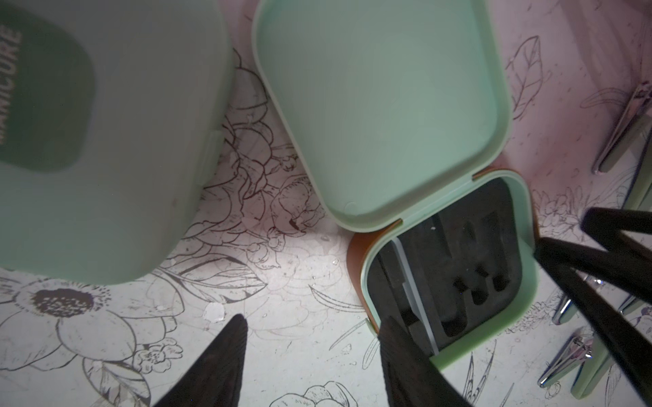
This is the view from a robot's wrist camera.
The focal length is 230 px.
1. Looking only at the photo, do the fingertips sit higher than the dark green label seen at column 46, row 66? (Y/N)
N.
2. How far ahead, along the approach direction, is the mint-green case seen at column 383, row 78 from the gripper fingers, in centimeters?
Still 6.1 cm.
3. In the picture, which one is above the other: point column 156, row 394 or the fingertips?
In the picture, the fingertips are above point column 156, row 394.
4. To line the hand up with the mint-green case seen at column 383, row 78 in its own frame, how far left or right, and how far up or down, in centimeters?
It's 3.3 cm right and 8.7 cm up.
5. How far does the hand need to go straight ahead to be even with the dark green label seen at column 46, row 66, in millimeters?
Something like 11 mm.
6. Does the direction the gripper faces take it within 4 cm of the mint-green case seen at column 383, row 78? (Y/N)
N
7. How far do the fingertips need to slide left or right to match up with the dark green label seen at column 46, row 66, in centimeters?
7.6 cm left, approximately.
